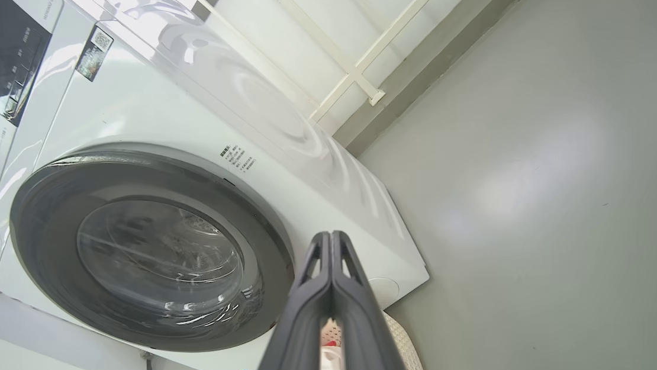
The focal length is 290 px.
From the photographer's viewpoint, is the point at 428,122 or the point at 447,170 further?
the point at 428,122

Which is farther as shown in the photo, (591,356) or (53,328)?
(53,328)

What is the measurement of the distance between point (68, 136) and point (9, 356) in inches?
48.85

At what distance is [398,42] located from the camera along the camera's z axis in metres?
1.259

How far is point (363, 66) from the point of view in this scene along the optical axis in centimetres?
115.2

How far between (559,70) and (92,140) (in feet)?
3.124

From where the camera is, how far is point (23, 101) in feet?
1.237

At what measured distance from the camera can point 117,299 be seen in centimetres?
55.5

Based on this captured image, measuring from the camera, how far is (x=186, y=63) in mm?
433

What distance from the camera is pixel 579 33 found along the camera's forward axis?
701 millimetres

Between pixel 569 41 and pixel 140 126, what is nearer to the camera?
pixel 140 126

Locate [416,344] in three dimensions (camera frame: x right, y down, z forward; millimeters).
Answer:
(169, 306, 550)

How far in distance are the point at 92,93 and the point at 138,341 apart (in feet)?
1.617

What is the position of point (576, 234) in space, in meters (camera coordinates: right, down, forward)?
(0.388, 0.078, 0.450)

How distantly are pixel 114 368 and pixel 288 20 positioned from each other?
5.696 ft

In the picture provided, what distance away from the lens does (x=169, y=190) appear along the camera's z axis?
0.419m

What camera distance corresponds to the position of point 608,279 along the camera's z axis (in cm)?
38.5

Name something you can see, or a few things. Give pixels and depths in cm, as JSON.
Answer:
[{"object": "control panel", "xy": [8, 57], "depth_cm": 35.4}, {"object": "door", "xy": [50, 229], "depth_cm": 44.0}]
